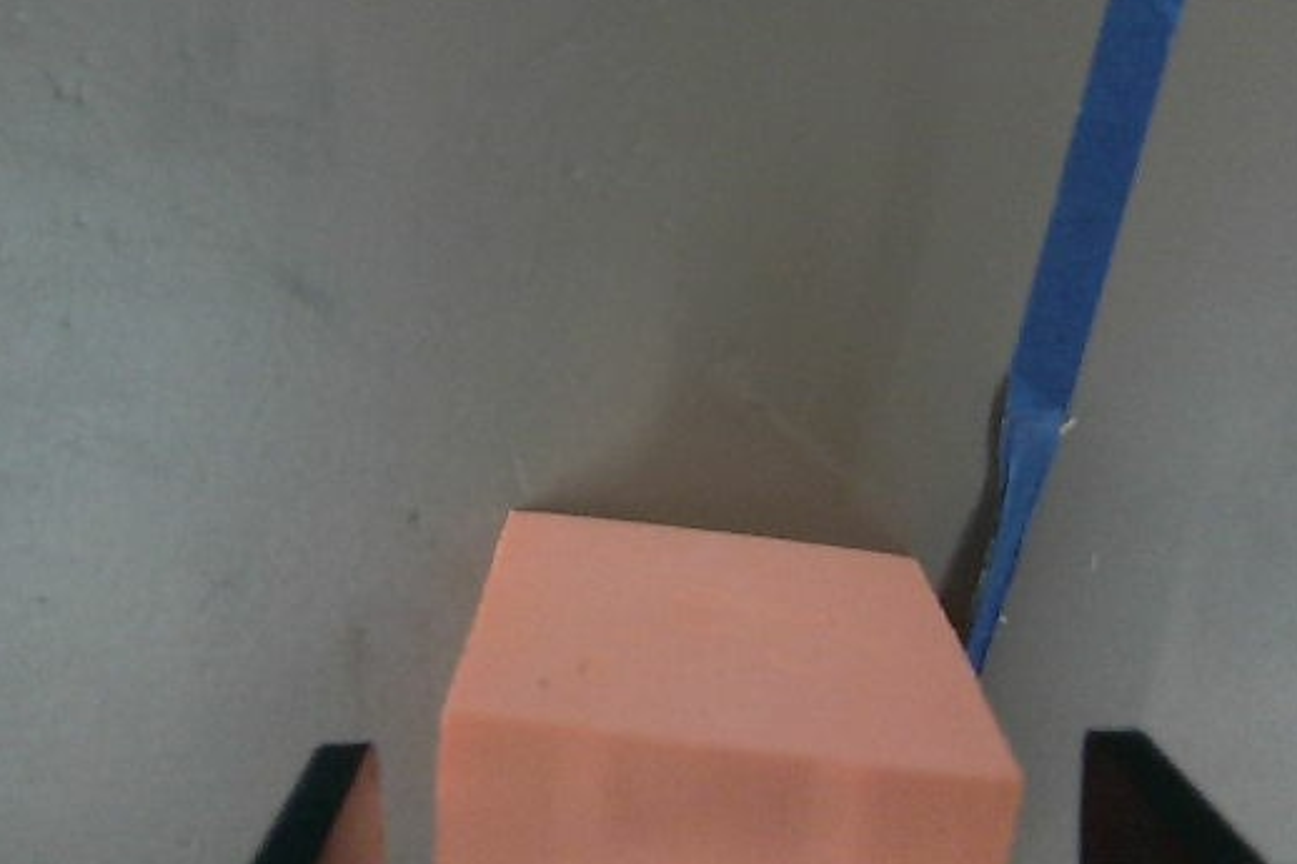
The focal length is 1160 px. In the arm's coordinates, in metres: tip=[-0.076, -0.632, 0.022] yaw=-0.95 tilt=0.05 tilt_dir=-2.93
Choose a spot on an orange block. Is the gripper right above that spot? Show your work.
Orange block: pixel (717, 737)
Going straight down, the gripper lands at: (722, 766)
Offset right in the image ~ -0.003 m
Offset up in the image ~ 0.024 m
Image right, in the arm's axes = (cos(yaw), sin(yaw)) = (cos(-0.95), sin(-0.95)) = (0.582, -0.813)
Image up, in the arm's axes = (-sin(yaw), cos(yaw)) = (0.813, 0.582)
Move = offset right * image right + offset up * image up = -0.003 * (0.582, -0.813) + 0.024 * (0.813, 0.582) = (0.018, 0.016) m
Goal = tip + move = (-0.076, -0.632) + (0.018, 0.016) = (-0.058, -0.616) m
Length of the move = sqrt(0.018**2 + 0.016**2) = 0.024 m
Lined up (within 0.02 m)? 0.024 >= 0.02, so no
